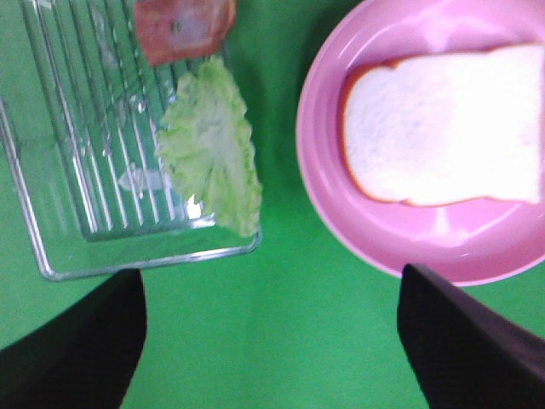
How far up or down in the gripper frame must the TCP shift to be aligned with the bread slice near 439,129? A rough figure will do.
up 1 cm
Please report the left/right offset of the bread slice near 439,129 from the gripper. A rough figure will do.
right 11 cm
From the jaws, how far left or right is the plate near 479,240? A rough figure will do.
right 15 cm
